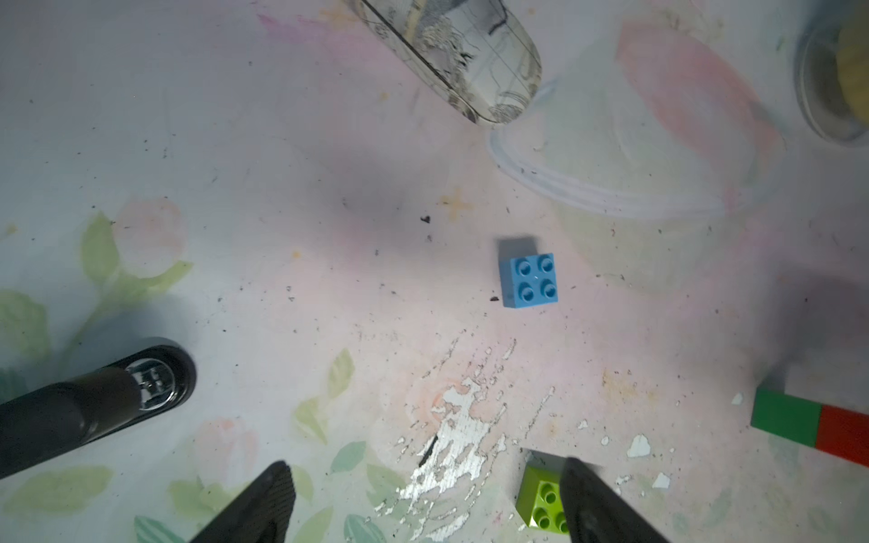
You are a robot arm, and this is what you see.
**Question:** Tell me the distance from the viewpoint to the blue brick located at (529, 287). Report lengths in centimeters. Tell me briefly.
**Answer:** 20.0 cm, roughly.

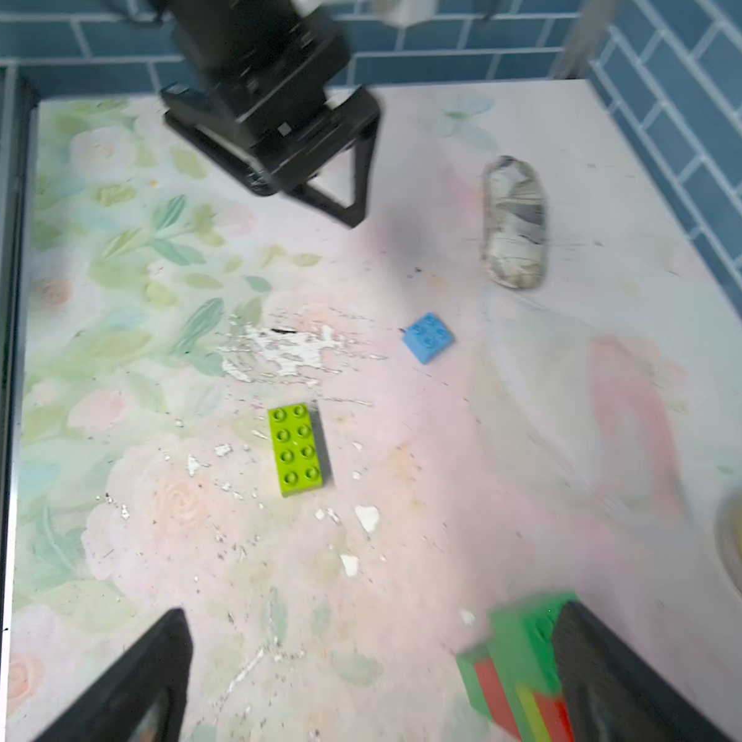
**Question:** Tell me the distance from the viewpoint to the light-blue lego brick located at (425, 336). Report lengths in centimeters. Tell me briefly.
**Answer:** 39.0 cm, roughly.

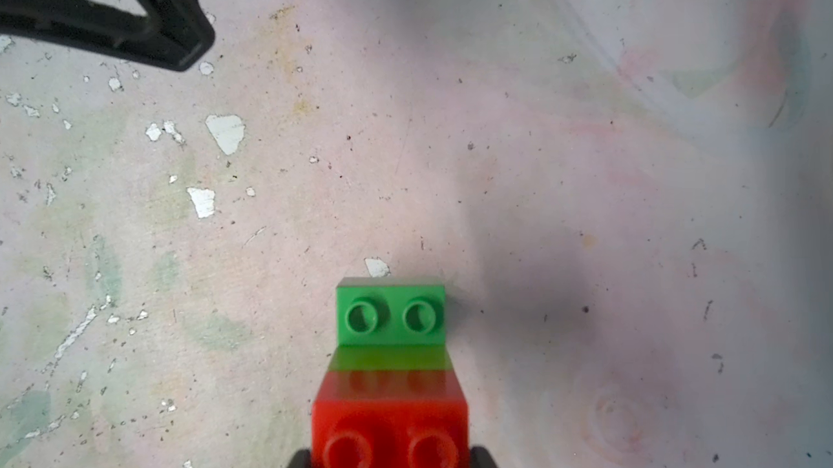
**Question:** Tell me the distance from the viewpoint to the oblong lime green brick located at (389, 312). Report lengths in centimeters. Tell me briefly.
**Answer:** 11.2 cm, roughly.

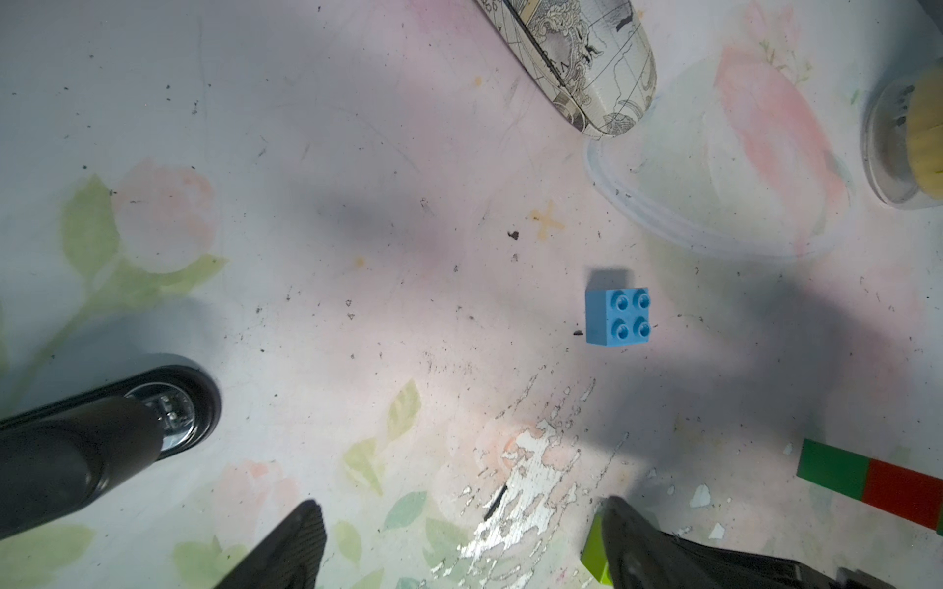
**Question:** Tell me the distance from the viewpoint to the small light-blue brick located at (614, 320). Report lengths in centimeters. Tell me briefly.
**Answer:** 19.8 cm, roughly.

